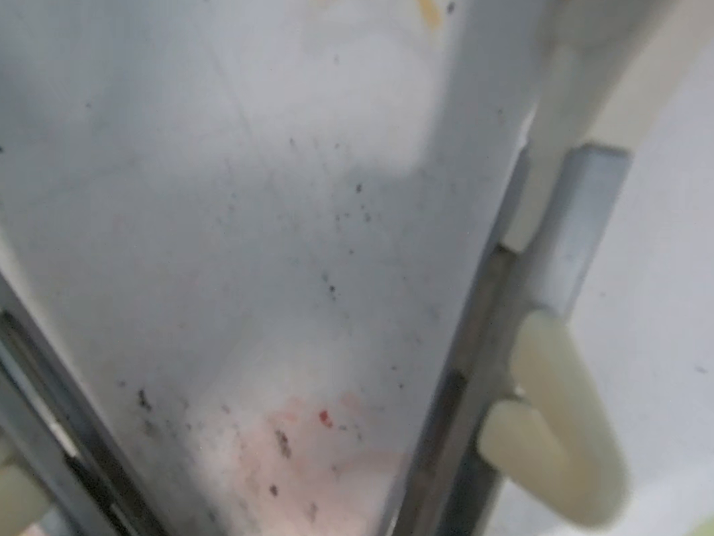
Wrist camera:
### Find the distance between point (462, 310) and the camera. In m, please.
Close to 0.086 m.

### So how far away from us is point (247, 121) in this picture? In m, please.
Its depth is about 0.072 m.

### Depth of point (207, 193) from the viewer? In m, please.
Its depth is about 0.073 m.

